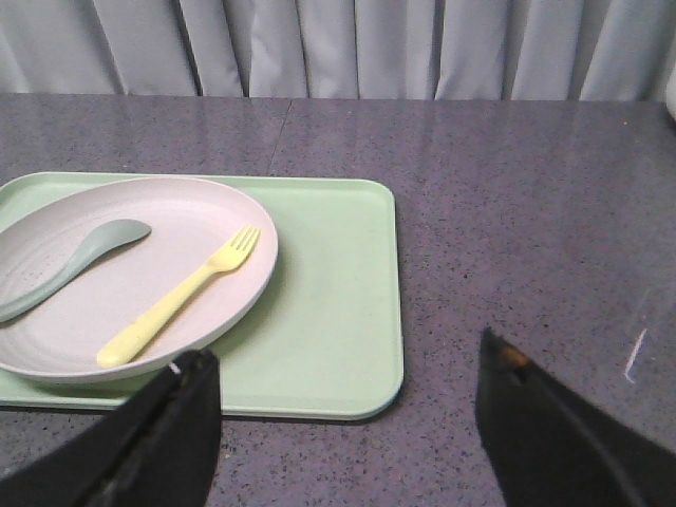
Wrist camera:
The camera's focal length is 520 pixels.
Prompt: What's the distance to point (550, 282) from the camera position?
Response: 40.6cm or so.

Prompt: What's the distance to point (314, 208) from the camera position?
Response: 48.7cm or so.

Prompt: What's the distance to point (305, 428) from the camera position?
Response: 30.6cm or so.

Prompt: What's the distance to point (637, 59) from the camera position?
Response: 65.1cm or so.

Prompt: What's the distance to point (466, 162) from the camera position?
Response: 56.1cm or so.

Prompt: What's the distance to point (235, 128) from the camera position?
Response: 63.5cm or so.

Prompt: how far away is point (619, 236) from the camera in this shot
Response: Looks like 45.2cm.

